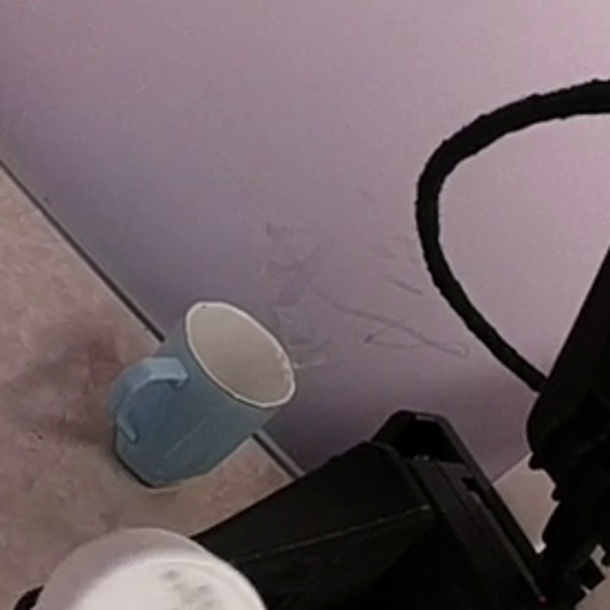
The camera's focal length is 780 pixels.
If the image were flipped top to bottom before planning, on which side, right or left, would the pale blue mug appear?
left
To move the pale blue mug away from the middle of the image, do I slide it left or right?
left
